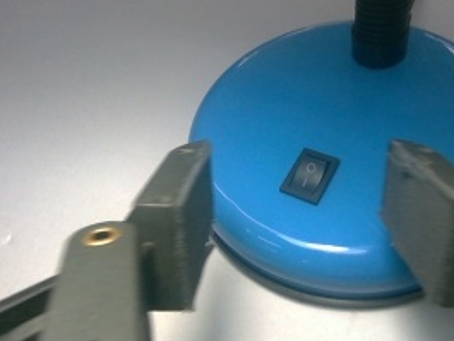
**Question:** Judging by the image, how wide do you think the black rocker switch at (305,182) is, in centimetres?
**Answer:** 1.5 centimetres

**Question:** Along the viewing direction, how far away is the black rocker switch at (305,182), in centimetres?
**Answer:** 13.7 centimetres

